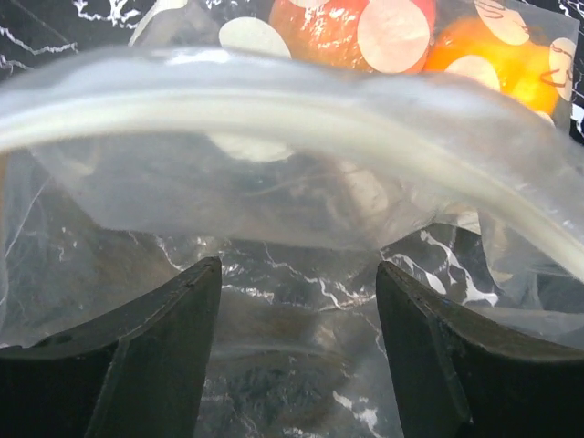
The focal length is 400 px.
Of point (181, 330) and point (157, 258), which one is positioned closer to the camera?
point (181, 330)

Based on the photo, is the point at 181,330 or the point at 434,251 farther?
the point at 434,251

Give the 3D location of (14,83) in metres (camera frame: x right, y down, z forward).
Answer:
(-0.139, -0.068, 0.200)

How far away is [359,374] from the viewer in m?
0.20

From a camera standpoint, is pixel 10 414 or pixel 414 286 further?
pixel 414 286

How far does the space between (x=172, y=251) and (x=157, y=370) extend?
0.11m

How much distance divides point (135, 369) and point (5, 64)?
204mm

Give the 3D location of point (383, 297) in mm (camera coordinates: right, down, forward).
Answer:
(33, 28, 139)

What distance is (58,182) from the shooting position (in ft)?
0.62

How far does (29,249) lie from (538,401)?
206mm

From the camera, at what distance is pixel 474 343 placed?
0.07m

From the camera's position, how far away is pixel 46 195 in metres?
0.19

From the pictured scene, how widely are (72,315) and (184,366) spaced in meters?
0.10

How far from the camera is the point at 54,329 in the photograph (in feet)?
0.59

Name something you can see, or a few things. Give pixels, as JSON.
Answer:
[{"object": "zip strip", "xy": [288, 109]}]

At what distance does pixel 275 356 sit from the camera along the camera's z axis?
0.19 metres

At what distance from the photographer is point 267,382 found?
189 millimetres

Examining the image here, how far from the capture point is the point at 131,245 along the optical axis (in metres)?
0.19
